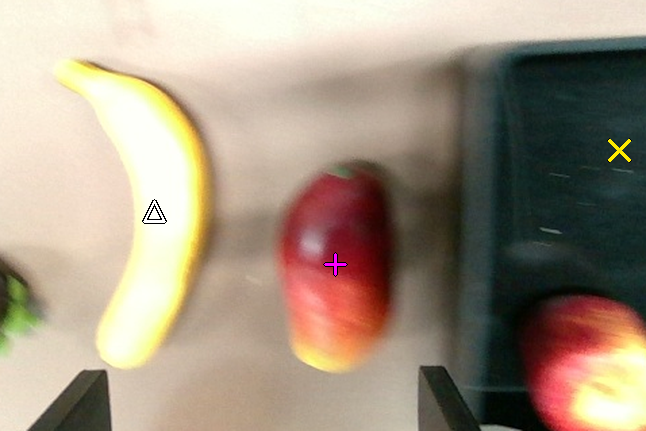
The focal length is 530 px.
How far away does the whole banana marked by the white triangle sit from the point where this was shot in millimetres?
294
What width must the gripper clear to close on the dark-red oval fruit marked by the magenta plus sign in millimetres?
61
